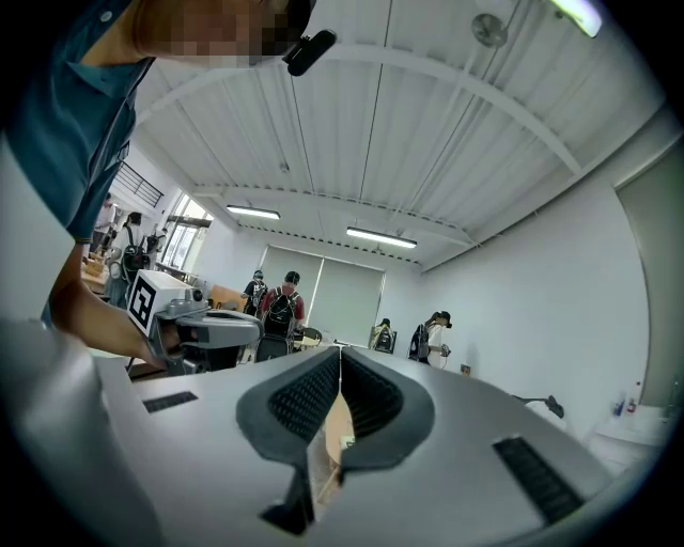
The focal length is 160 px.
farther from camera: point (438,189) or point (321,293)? point (321,293)
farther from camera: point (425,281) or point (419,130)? point (425,281)
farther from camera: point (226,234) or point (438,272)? point (226,234)
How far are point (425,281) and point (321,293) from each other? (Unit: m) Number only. 2.79
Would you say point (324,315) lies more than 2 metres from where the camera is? Yes.
